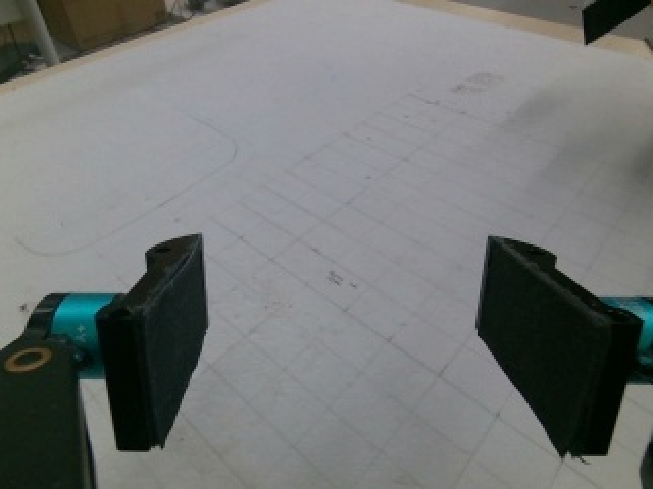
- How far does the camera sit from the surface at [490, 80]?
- Close to 37.2 centimetres.
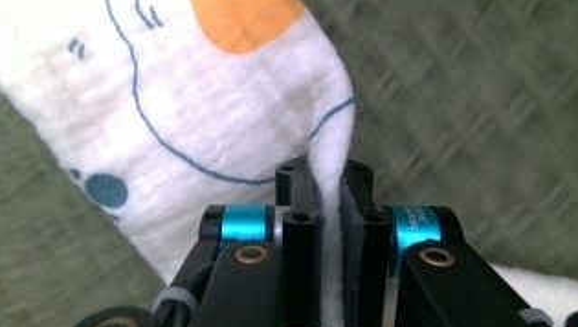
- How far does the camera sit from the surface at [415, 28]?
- Close to 11.1 centimetres.
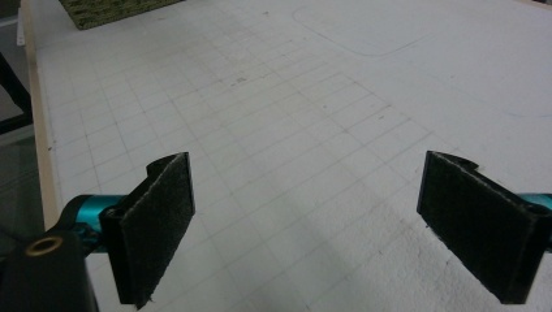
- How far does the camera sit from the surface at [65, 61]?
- Close to 30.8 centimetres.
